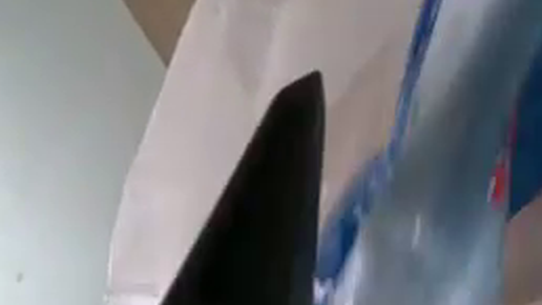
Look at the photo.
Query: How far is point (55, 68) from where the picture was taken? Answer in a sentence.
Result: Point (55, 68) sits 5.1 ft from the camera.
Query: Report the point-to-point distance between point (11, 141) and point (11, 26). Answer in a sentence.
Result: The straight-line distance between point (11, 141) and point (11, 26) is 0.9 ft.
Query: How far away from the viewer does point (124, 139) sit? Answer in a sentence.
Result: Relative to the camera, point (124, 139) sits at a depth of 4.7 ft.
Query: depth check: point (290, 24) vs point (11, 141), which is farther
Answer in a sentence.
Result: Comparing point (11, 141) and point (290, 24), the more distant object is point (11, 141).
Query: Less than 3.7 ft from the camera: is that where point (11, 26) is?
Result: no
